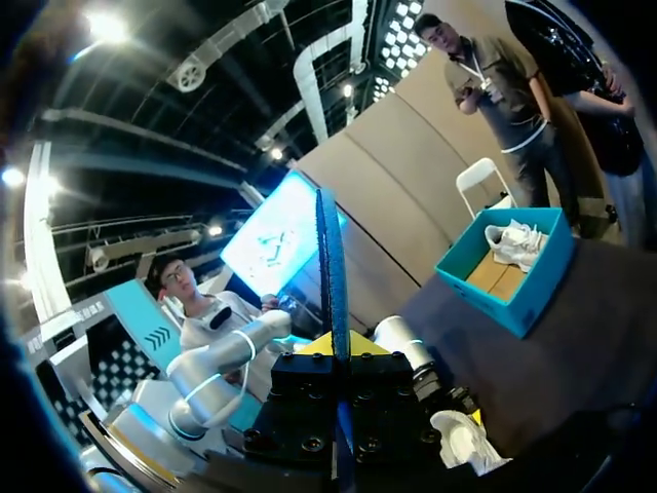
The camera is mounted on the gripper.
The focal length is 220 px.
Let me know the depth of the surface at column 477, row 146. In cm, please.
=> 191
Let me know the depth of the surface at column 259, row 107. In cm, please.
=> 411
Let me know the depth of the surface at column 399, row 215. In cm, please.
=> 207
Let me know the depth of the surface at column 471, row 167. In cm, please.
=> 151
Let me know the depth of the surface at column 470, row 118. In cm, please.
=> 178
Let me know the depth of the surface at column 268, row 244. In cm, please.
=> 181
